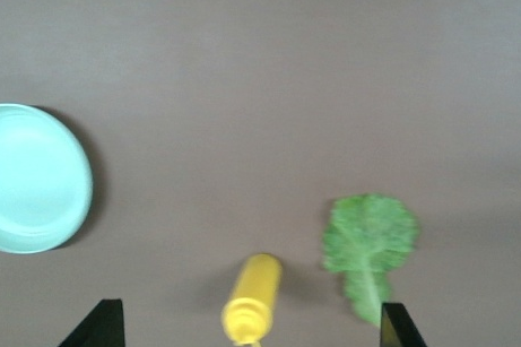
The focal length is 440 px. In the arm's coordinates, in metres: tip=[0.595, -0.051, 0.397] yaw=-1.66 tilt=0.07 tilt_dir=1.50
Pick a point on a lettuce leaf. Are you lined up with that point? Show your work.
Lettuce leaf: pixel (371, 233)
Going straight down, the gripper lands at: (297, 163)
Gap right in the picture ~ 0.092 m
Gap up in the picture ~ -0.085 m
Picture right, in the arm's axes = (cos(yaw), sin(yaw)) = (cos(-1.66), sin(-1.66)) = (-0.089, -0.996)
Picture up, in the arm's axes = (-sin(yaw), cos(yaw)) = (0.996, -0.089)
Move = gap right * picture right + gap up * picture up = 0.092 * (-0.089, -0.996) + (-0.085) * (0.996, -0.089) = (-0.093, -0.084) m
Goal = tip + move = (0.595, -0.051) + (-0.093, -0.084) = (0.502, -0.135) m
Length of the move = sqrt((-0.093)**2 + (-0.084)**2) = 0.125 m
Lined up (within 0.02 m)? 0.125 >= 0.02, so no
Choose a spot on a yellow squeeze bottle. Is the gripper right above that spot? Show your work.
Yellow squeeze bottle: pixel (249, 309)
Going straight down, the gripper lands at: (297, 163)
Gap right in the picture ~ -0.044 m
Gap up in the picture ~ -0.126 m
Picture right, in the arm's axes = (cos(yaw), sin(yaw)) = (cos(-1.66), sin(-1.66)) = (-0.089, -0.996)
Picture up, in the arm's axes = (-sin(yaw), cos(yaw)) = (0.996, -0.089)
Move = gap right * picture right + gap up * picture up = -0.044 * (-0.089, -0.996) + (-0.126) * (0.996, -0.089) = (-0.122, 0.055) m
Goal = tip + move = (0.595, -0.051) + (-0.122, 0.055) = (0.473, 0.004) m
Length of the move = sqrt((-0.122)**2 + 0.055**2) = 0.134 m
Lined up (within 0.02 m)? 0.134 >= 0.02, so no
